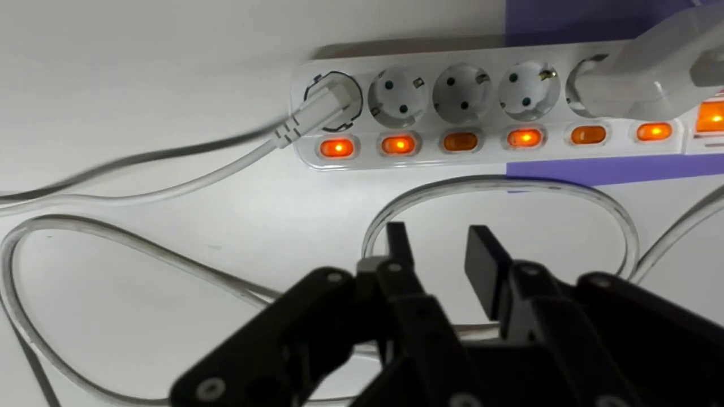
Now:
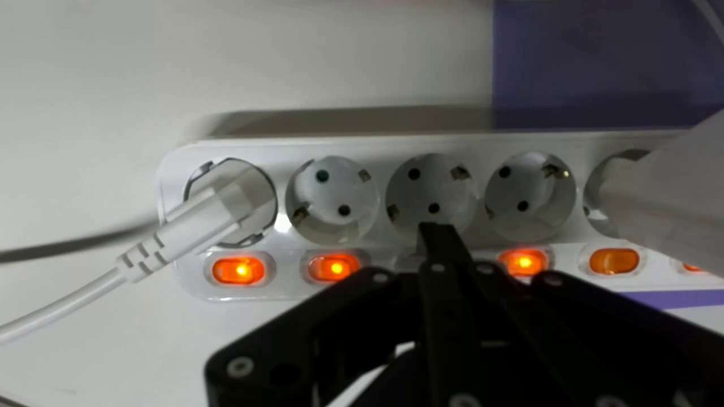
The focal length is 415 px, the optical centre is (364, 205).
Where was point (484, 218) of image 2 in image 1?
[498, 108]
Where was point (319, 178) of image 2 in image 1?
[387, 87]
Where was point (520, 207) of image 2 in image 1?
[524, 102]
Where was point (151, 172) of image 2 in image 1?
[270, 90]
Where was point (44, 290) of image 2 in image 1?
[200, 176]
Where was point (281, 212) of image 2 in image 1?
[365, 106]
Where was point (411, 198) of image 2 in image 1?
[449, 99]
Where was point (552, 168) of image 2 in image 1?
[546, 73]
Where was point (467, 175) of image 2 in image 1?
[486, 78]
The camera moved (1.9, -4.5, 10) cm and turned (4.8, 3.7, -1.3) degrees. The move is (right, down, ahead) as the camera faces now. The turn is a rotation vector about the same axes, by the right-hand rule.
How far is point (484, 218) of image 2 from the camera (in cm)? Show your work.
In image 1: (498, 108)
Lens distortion: small
With the camera's turn undone = (498, 108) rotated by (-4.8, -3.7, 1.3) degrees = (469, 148)
Parallax in y = 148 - 218 = -70 px
Pixels from centre = 148 - 205 = -57 px
Depth = (focal length * move down - pixels from centre * move ahead) / parallax = (415 * (-4.5) - (-57) * 10) / (-70) = (-1867.5 - (-570)) / (-70) = -1297.5 / (-70) = 18.5 cm
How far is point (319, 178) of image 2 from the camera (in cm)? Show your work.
In image 1: (387, 87)
Lens distortion: small
With the camera's turn undone = (387, 87) rotated by (-4.8, -3.7, 1.3) degrees = (362, 124)
Parallax in y = 124 - 178 = -54 px
Pixels from centre = 124 - 205 = -81 px
Depth = (focal length * move down - pixels from centre * move ahead) / parallax = (415 * (-4.5) - (-81) * 10) / (-54) = (-1867.5 - (-810)) / (-54) = -1057.5 / (-54) = 19.6 cm
